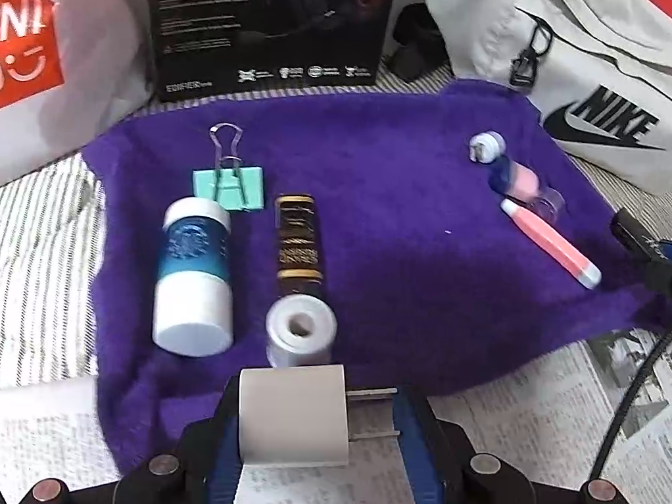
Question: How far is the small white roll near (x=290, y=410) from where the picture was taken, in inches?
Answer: 4.0 inches

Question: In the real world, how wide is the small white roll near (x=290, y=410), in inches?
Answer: 1.1 inches

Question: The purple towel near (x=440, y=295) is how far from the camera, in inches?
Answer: 8.8 inches

